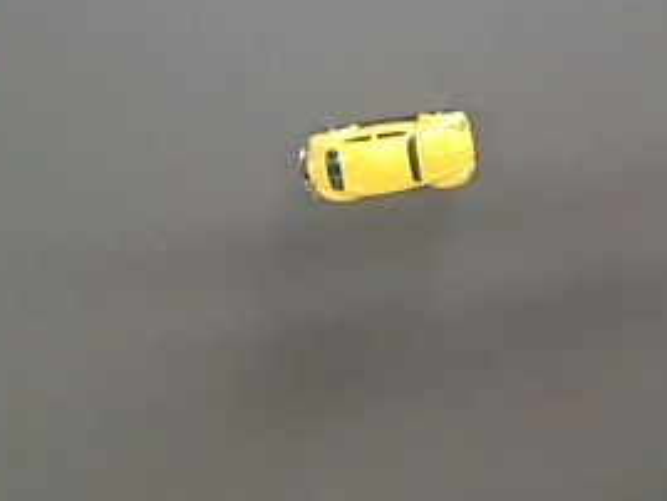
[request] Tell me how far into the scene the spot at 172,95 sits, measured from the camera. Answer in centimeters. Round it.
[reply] 62 cm
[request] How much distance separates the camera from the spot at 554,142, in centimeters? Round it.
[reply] 61 cm
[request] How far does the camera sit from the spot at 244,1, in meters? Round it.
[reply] 0.60 m
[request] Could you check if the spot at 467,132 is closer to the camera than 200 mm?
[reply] nope
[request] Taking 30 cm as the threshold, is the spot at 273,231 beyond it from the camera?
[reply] yep
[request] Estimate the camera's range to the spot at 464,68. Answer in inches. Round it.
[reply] 24 in
